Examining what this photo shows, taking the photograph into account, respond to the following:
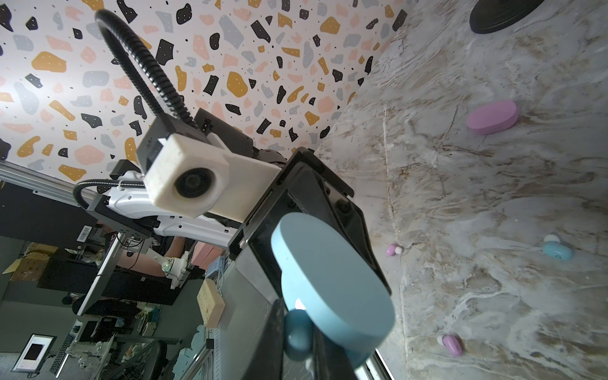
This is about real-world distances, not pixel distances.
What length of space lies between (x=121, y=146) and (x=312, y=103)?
1.912 ft

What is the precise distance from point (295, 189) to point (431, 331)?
31.0 cm

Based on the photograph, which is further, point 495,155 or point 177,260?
point 177,260

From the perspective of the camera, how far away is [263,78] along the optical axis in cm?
64.3

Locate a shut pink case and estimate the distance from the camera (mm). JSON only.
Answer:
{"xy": [492, 117], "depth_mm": 327}

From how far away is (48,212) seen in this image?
0.635m

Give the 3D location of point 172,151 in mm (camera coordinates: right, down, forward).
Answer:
(-60, -16, 100)

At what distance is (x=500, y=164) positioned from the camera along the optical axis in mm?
315

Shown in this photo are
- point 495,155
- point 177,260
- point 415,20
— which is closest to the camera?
point 495,155

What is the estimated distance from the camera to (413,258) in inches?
13.95

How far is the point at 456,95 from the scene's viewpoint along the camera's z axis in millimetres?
410

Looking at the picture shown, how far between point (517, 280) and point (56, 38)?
3.079 ft

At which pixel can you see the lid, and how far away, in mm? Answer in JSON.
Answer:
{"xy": [328, 280], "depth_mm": 73}

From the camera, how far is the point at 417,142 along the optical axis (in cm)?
43.6

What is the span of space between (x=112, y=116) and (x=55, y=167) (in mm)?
203

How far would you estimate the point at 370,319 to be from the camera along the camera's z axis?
68 mm

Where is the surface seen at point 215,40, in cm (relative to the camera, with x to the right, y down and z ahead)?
(-22.5, -37.0, 56.9)

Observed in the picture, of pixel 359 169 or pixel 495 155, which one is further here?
pixel 359 169

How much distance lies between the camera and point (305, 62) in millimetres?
657
